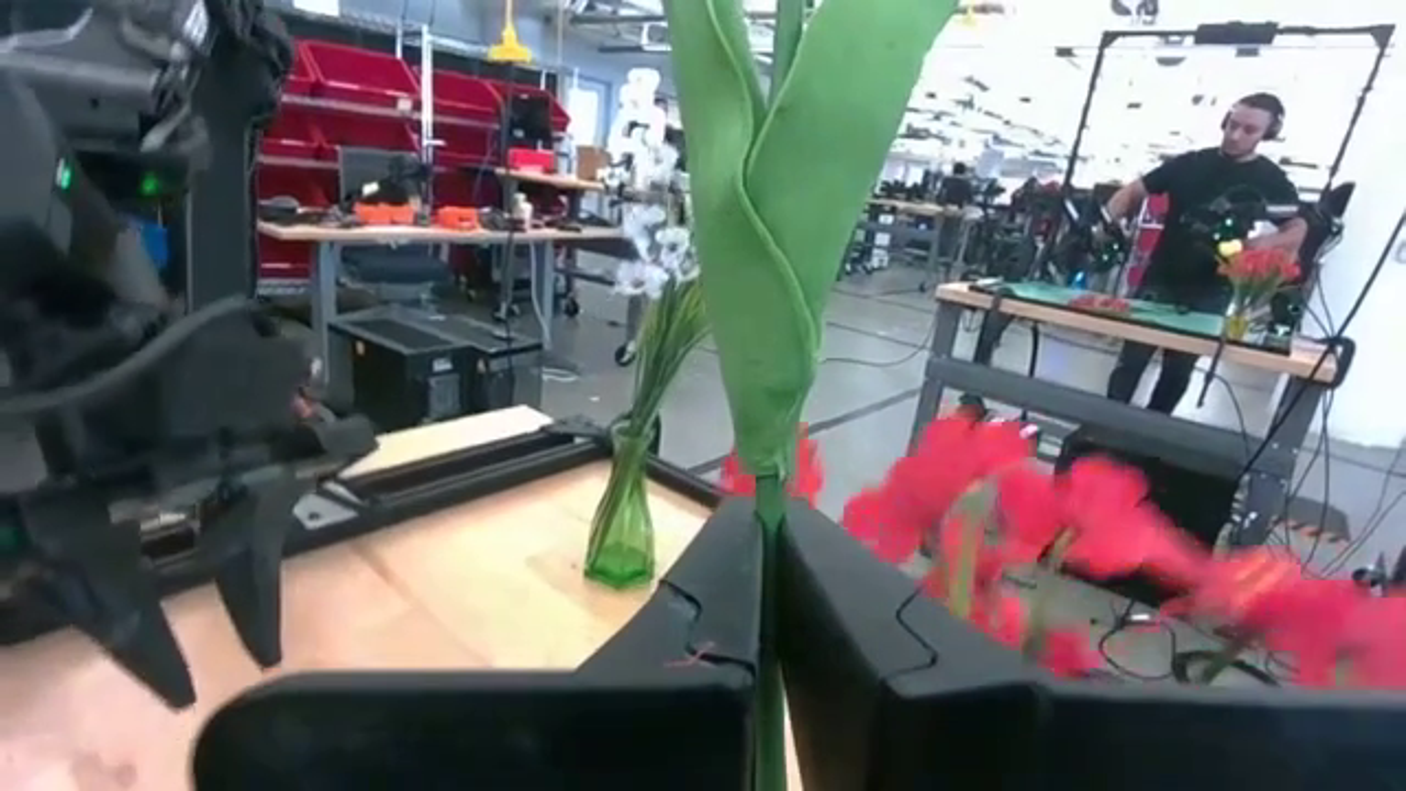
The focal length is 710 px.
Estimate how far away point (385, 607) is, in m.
0.522
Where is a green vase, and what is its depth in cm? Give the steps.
Pixel: (622, 526)
Opposite edges: (619, 427), (619, 587)
Apparent span = 587 - 427 = 160 px
Physical span ≈ 13.1 cm
Depth = focal length · physical span / apparent span = 710 · 13.1 / 160 = 58.1 cm
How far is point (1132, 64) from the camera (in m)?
2.875
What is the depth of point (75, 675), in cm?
42.4
